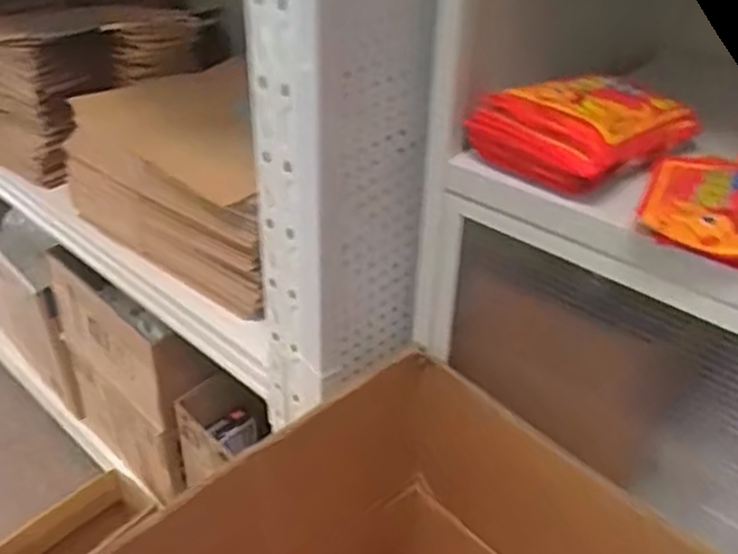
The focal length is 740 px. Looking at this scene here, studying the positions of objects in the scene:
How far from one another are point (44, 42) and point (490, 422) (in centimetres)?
68.8

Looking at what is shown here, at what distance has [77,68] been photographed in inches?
35.91

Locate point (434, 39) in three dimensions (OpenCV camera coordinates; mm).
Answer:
(48, -173, 536)

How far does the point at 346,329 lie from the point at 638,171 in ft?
0.895

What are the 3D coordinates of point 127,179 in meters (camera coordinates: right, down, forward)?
(-0.256, -0.103, 0.777)

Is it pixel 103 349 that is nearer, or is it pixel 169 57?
pixel 169 57

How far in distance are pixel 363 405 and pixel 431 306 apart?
0.341ft

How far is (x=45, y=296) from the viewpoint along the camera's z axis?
3.873 ft

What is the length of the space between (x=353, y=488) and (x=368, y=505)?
35 millimetres

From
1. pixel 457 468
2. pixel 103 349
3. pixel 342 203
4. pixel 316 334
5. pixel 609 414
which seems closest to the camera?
pixel 342 203

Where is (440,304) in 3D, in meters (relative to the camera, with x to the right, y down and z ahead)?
(0.062, 0.024, 0.648)

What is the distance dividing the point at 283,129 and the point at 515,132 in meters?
0.170

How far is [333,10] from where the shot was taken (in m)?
0.473

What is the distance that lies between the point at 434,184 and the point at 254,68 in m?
0.172

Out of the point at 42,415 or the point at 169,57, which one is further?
the point at 42,415

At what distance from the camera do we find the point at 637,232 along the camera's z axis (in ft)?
1.605

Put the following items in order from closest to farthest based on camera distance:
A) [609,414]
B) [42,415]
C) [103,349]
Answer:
1. [609,414]
2. [103,349]
3. [42,415]

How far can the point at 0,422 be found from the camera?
1488 mm

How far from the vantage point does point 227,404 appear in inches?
39.63

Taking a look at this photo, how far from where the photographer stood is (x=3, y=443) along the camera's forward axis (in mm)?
1462

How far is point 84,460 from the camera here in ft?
4.575

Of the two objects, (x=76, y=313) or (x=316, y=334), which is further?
(x=76, y=313)

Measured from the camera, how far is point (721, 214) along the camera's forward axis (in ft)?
1.548
